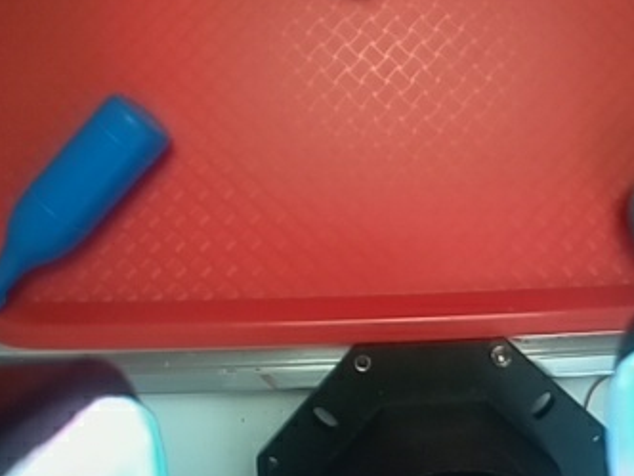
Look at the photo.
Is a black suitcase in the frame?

No.

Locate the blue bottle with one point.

(67, 201)

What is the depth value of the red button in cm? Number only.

Not in frame.

